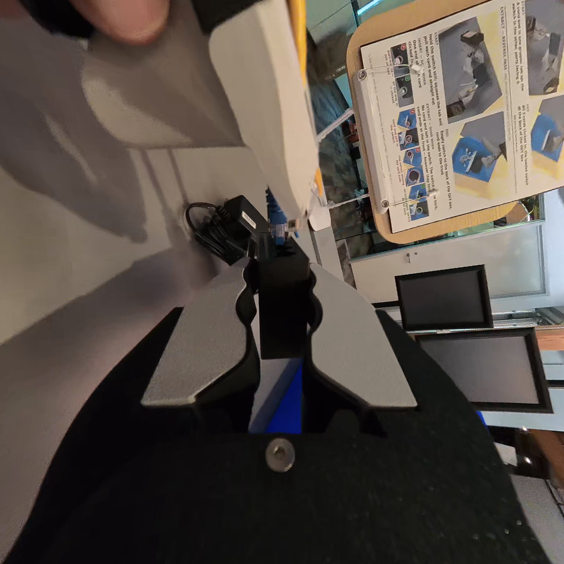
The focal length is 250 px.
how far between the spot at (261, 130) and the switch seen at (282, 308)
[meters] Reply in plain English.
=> Looks like 0.071 m.
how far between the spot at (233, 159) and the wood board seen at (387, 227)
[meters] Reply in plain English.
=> Looks like 0.285 m.
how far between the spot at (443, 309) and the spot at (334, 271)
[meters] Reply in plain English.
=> Looks like 0.691 m.
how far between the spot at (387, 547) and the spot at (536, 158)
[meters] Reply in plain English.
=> Looks like 0.586 m.
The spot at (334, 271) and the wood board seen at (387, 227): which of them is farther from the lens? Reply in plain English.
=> The spot at (334, 271), I'd say.
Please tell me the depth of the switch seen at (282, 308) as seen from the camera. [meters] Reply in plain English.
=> Its depth is about 0.113 m.
